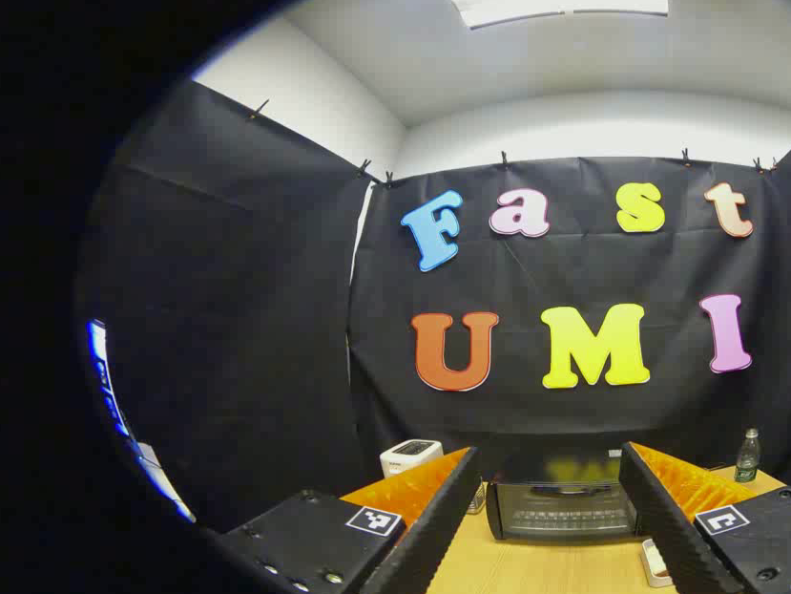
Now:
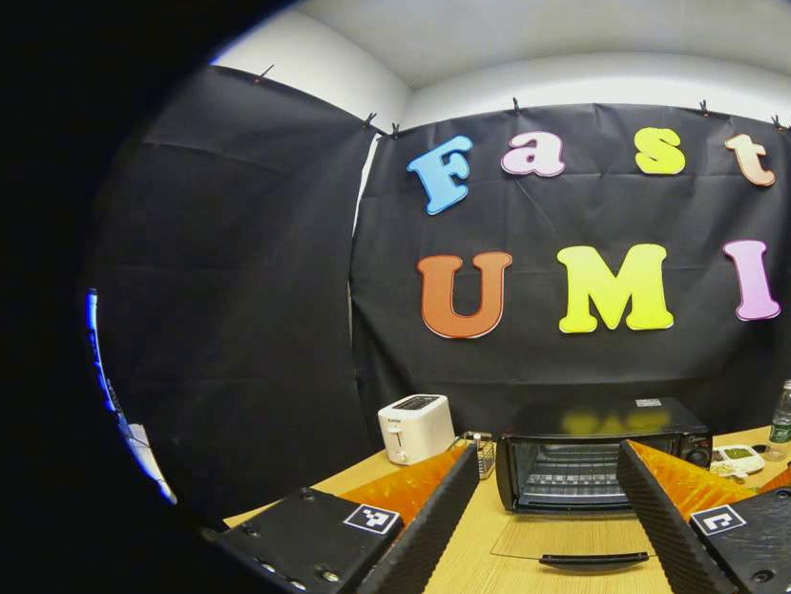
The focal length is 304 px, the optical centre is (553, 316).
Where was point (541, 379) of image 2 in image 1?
[527, 429]
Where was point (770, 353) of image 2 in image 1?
[742, 402]
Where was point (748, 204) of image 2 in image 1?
[725, 257]
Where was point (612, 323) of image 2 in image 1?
[592, 379]
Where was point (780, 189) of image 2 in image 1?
[757, 239]
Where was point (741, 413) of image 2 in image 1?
[710, 459]
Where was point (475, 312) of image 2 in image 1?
[465, 368]
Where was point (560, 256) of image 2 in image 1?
[544, 316]
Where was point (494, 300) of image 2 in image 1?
[482, 357]
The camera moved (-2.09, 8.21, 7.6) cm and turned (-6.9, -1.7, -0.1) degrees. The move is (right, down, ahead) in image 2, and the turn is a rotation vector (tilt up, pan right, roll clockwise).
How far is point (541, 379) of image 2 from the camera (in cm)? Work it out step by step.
In image 1: (527, 429)
Lens distortion: too large to triangulate
Depth by eye ~ 82.0 cm
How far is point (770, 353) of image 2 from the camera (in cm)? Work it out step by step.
In image 1: (742, 402)
Lens distortion: too large to triangulate
Depth by eye ~ 74.4 cm
